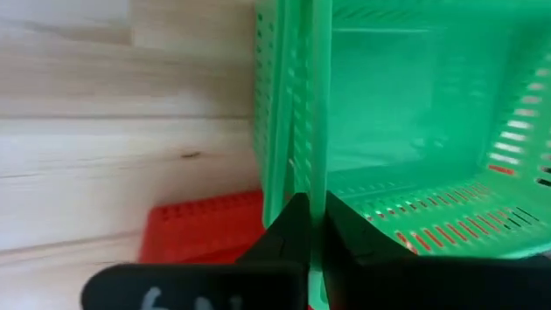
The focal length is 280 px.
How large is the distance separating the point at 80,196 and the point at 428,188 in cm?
26.1

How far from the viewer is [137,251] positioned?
0.196 metres

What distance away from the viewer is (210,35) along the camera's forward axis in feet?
0.469

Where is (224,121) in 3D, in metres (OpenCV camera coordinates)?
(-0.031, -0.020, 0.172)

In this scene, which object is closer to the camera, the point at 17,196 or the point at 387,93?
the point at 17,196

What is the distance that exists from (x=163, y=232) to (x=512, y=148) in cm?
28.7

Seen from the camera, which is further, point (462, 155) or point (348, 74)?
point (462, 155)

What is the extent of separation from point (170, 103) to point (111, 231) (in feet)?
0.310

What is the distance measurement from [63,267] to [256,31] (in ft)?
0.616

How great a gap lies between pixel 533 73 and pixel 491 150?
0.229 ft

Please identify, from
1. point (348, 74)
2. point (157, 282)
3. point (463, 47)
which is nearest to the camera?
point (157, 282)

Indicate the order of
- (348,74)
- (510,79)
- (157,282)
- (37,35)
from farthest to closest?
(510,79)
(348,74)
(37,35)
(157,282)

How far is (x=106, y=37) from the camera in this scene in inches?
4.94

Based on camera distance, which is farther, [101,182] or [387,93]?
[387,93]

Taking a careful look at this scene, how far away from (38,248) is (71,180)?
2.04 inches

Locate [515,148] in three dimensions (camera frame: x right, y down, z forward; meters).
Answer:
(0.209, -0.005, 0.242)

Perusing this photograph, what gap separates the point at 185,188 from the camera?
185mm

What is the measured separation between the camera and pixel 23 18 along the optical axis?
11.2cm

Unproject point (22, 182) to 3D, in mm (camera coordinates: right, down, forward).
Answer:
(-128, 14, 143)

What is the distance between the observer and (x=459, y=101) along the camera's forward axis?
23.2 centimetres

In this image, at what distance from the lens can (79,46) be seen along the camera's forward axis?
123mm

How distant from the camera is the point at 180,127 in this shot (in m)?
0.163

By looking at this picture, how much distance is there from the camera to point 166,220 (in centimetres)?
16.8
